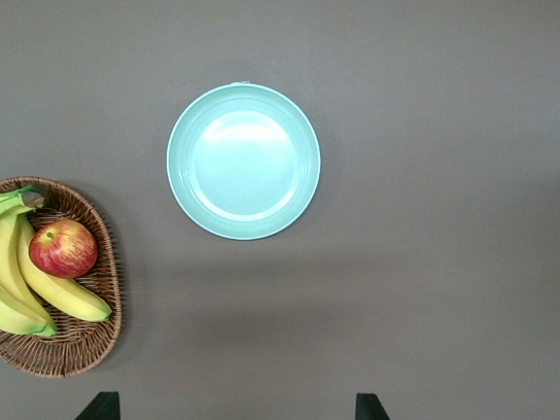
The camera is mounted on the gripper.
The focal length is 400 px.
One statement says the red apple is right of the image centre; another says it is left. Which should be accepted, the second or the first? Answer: the second
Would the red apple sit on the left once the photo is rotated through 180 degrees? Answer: no
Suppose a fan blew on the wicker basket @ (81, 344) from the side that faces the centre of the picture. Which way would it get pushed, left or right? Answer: left
